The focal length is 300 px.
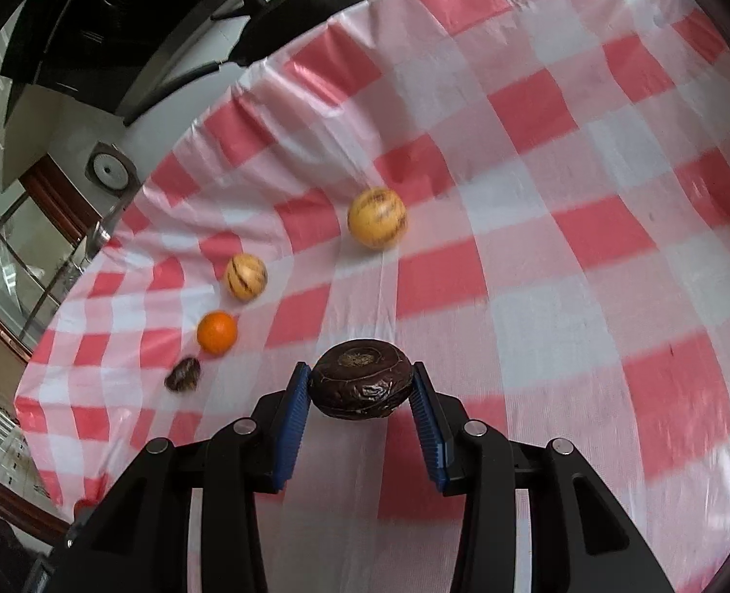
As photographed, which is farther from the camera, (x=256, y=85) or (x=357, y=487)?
(x=256, y=85)

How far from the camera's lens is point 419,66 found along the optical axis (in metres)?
0.16

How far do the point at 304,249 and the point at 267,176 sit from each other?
8.2cm

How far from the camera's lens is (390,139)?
0.21 metres

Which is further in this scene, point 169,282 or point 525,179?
point 169,282

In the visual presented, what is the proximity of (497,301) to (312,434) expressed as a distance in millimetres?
124

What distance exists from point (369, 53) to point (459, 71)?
0.06 meters

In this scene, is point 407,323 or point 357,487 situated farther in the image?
point 407,323

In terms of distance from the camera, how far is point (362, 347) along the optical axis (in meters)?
0.12

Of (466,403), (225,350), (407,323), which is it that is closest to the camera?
(466,403)

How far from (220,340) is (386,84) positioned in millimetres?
245

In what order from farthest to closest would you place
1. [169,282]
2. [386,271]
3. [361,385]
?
[169,282] > [386,271] > [361,385]

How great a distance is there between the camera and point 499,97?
165 mm

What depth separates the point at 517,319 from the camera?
5.33 inches

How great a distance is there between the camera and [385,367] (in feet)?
0.35

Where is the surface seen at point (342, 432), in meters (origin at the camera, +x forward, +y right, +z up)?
(0.144, -0.011, -0.071)

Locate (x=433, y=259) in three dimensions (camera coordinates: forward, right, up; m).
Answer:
(0.194, 0.046, 0.024)

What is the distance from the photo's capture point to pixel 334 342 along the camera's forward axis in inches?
7.49

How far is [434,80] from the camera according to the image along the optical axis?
16.4cm

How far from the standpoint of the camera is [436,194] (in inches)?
8.98

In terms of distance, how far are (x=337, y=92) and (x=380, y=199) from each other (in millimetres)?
91

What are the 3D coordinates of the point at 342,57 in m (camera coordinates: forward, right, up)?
(0.161, -0.014, 0.169)

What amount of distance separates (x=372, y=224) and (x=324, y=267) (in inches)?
2.80
